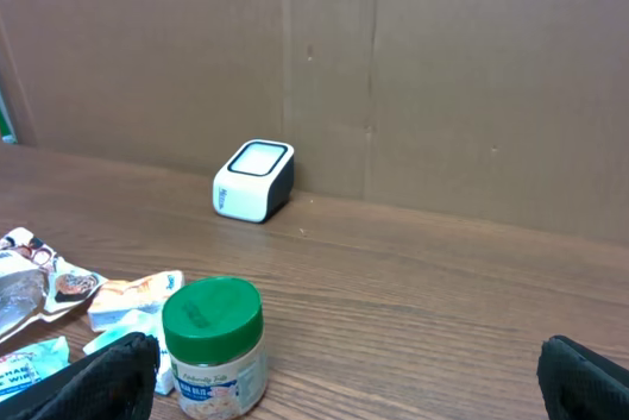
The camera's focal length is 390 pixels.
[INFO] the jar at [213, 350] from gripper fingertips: 17.7 centimeters
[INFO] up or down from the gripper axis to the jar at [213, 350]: down
